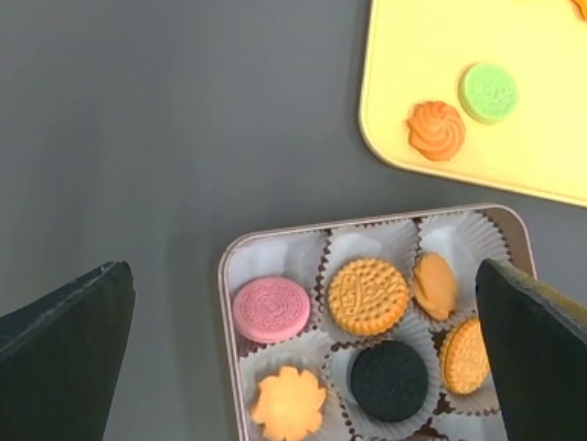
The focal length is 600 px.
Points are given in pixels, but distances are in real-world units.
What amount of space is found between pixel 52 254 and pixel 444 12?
12.20 inches

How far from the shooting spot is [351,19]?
0.405 m

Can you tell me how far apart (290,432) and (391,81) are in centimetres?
23.5

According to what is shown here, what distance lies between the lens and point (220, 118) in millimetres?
373

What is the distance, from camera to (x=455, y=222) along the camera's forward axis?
0.385m

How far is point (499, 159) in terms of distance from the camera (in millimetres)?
418

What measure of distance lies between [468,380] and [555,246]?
12.5 cm

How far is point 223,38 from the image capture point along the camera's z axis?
1.249 ft

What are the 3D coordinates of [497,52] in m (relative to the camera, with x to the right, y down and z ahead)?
(0.150, -0.123, 0.430)

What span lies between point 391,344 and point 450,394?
0.154ft

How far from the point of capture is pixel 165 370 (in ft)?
1.134

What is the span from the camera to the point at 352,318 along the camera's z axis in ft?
1.138

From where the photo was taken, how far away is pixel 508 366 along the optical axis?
0.413 feet

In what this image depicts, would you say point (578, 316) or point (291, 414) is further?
point (291, 414)

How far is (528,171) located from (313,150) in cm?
16.0

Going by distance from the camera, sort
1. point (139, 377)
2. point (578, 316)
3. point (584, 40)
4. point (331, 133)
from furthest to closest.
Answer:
point (584, 40)
point (331, 133)
point (139, 377)
point (578, 316)

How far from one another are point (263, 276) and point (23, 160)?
0.154m

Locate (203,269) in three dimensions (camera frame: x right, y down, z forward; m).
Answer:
(-0.054, 0.029, 0.358)

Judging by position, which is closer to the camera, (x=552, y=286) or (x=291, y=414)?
(x=291, y=414)

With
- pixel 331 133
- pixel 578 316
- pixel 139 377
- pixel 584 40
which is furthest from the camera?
pixel 584 40

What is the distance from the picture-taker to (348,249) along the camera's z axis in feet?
1.201

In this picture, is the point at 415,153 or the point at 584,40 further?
the point at 584,40

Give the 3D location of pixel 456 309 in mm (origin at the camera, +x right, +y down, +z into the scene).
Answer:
(102, 55, 374)
